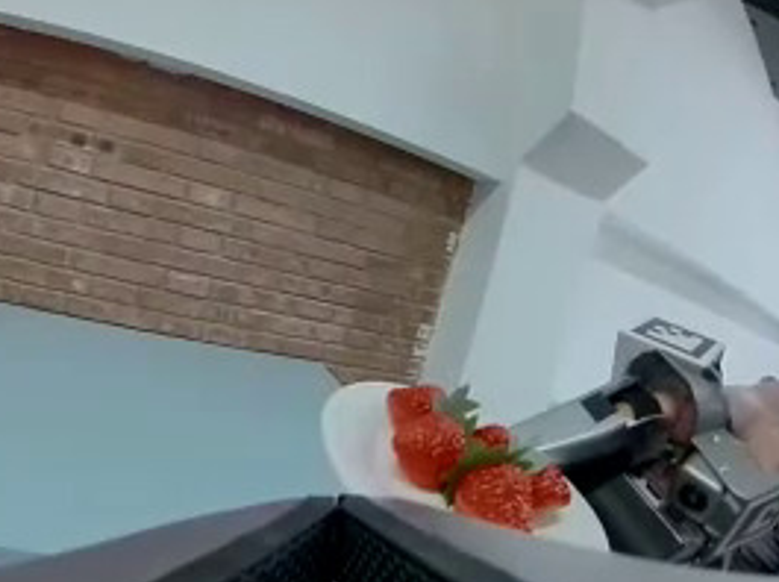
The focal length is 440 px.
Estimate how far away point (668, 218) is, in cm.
152.4
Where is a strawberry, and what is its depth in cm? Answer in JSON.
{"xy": [430, 442], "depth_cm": 18.2}
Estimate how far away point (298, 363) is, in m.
1.23
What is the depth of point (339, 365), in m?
1.33
